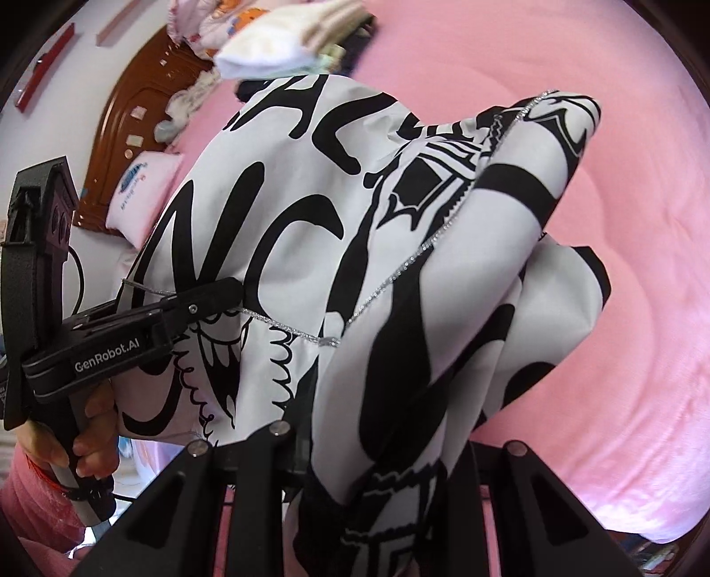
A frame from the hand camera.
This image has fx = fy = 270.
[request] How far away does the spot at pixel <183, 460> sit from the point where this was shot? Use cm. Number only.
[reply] 6.4
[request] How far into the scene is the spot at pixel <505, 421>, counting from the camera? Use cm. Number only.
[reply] 22.4
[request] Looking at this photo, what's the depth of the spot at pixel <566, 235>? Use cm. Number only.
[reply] 20.4
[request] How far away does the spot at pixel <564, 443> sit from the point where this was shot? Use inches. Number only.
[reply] 7.3
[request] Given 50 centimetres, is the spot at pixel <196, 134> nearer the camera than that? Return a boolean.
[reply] false
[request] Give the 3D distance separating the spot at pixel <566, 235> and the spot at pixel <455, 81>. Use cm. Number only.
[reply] 27.6
